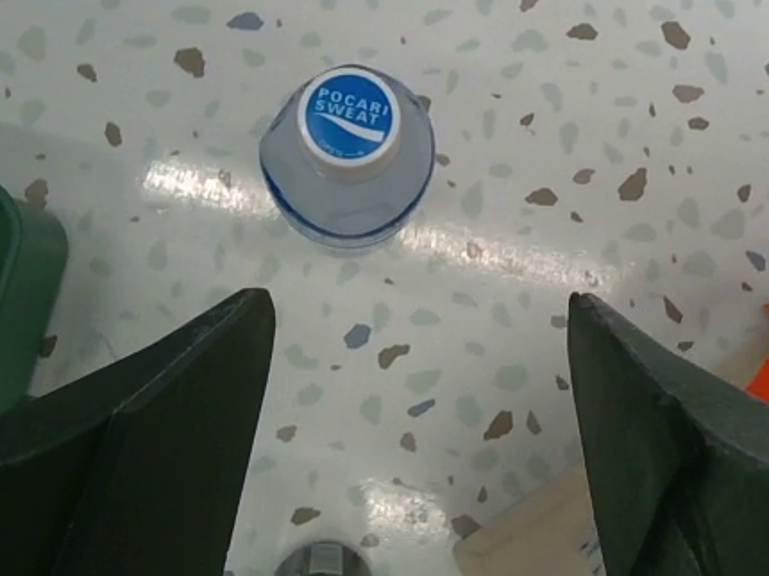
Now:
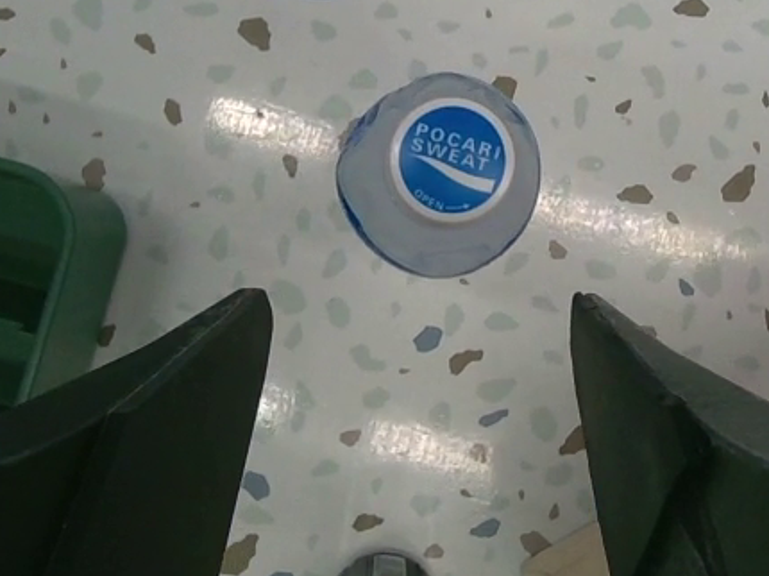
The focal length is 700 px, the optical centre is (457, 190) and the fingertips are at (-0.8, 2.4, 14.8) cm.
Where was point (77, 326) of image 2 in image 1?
[19, 338]
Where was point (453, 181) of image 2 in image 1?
[350, 133]
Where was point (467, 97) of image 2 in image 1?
[362, 68]
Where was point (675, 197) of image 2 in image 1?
[577, 198]
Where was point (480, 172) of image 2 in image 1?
[371, 126]
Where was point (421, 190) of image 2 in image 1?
[324, 141]
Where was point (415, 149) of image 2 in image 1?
[319, 108]
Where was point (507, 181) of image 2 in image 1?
[394, 134]
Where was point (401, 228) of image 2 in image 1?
[314, 187]
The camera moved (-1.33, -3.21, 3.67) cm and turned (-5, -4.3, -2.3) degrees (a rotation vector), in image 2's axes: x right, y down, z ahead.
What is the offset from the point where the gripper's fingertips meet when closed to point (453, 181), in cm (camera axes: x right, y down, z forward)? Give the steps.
Same point in image 1: (350, 133)
Lens distortion: small
Corrected for the turn = (350, 133) rotated by (5, 4.3, 2.3) degrees = (406, 68)
Disparity in y = 68 - 181 = -113 px
Pixels from centre = 68 - 190 = -122 px
Depth = (focal length × move down - pixels from centre × move ahead) / disparity = (700 × (-3.21) - (-122) × 3.67) / (-113) = (-2247 - (-447.74)) / (-113) = -1799.26 / (-113) = 15.9 cm
Right of the camera = (x - centre x) × depth / focal length = (453 - 457) × 15.9 / 700 = -0.1 cm
Down from the camera = (y - centre y) × depth / focal length = (181 - 190) × 15.9 / 700 = -0.2 cm
Offset = (right, down, depth) - fingertips = (-0.1, -0.2, 15.9) - (-0.8, 2.4, 14.8) = (0.7, -2.6, 1.1) cm
Between the fingers? no
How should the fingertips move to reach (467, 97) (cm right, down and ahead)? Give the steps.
Same point in image 1: (362, 68)
Lens distortion: small
Corrected for the turn = (362, 68) rotated by (5, 4.3, 2.3) degrees = (420, 2)
Disparity in y = 2 - 97 = -95 px
Pixels from centre = 2 - 190 = -188 px
Depth = (focal length × move down - pixels from centre × move ahead) / disparity = (700 × (-3.21) - (-188) × 3.67) / (-95) = (-2247 - (-689.96)) / (-95) = -1557.04 / (-95) = 16.4 cm
Right of the camera = (x - centre x) × depth / focal length = (467 - 457) × 16.4 / 700 = 0.2 cm
Down from the camera = (y - centre y) × depth / focal length = (97 - 190) × 16.4 / 700 = -2.2 cm
Offset = (right, down, depth) - fingertips = (0.2, -2.2, 16.4) - (-0.8, 2.4, 14.8) = (1.0, -4.6, 1.6) cm
Between the fingers? no
